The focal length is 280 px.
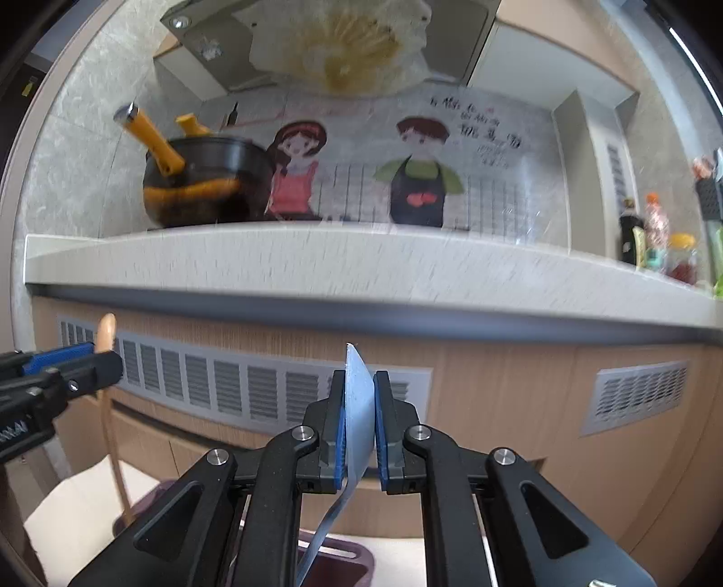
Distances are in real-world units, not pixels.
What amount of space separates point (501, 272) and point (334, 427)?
0.548 ft

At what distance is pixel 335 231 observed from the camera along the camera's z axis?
0.194 meters

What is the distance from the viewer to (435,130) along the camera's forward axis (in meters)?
0.717

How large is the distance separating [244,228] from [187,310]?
0.347ft

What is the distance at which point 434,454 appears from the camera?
2.62 inches

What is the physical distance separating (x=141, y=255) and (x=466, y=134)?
2.919 ft

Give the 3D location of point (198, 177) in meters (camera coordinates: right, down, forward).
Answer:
(-0.286, -0.224, 0.391)

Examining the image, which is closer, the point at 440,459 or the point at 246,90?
the point at 440,459

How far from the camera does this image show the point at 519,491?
0.156ft

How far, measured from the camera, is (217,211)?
17.56 inches

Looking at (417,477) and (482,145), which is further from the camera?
(482,145)

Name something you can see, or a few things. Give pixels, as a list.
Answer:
- white cloth-covered table (82, 510)
- metal spoon (357, 407)
- purple holder (344, 565)

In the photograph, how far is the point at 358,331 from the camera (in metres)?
0.223

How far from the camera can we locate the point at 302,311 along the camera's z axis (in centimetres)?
22.4

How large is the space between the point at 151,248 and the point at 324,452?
251mm

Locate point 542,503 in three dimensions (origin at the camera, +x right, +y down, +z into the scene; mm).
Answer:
(44, 48, 44)

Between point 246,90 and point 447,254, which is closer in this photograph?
point 447,254

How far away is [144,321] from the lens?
0.238 m
